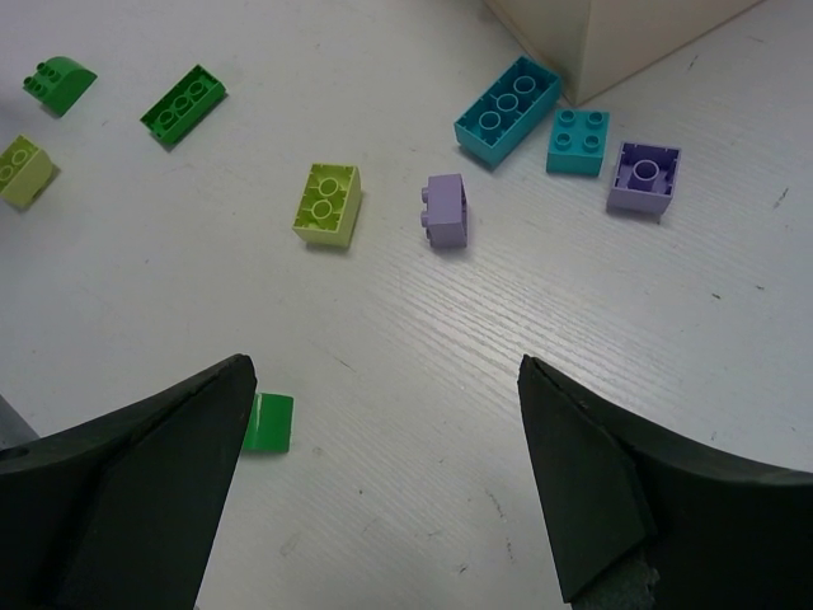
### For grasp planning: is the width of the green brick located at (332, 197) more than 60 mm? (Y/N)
N

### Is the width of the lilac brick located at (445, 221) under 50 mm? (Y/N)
Y

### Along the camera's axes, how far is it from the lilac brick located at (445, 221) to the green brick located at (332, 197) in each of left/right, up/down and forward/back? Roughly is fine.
68 mm to the left, then 21 mm up, then 34 mm forward

